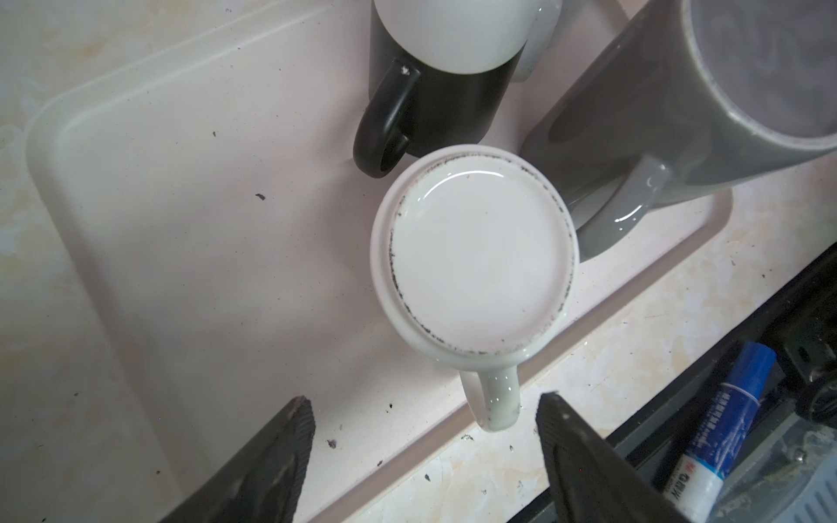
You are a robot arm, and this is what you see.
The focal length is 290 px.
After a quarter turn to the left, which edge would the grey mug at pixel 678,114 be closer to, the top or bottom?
Top.

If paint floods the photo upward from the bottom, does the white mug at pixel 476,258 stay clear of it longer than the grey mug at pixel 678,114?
No.

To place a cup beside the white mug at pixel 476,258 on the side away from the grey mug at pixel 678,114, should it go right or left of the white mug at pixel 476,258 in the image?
Left.

